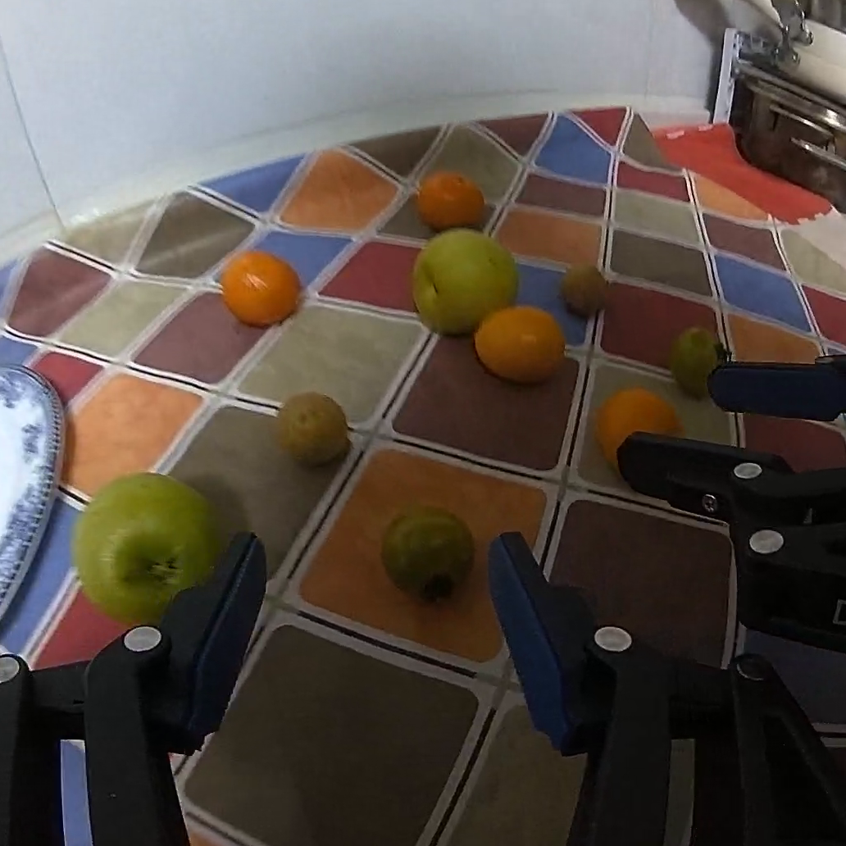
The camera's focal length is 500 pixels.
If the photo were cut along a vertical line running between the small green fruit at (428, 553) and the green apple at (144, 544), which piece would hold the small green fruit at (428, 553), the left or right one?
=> right
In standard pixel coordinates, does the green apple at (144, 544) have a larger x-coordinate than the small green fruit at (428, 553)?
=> no
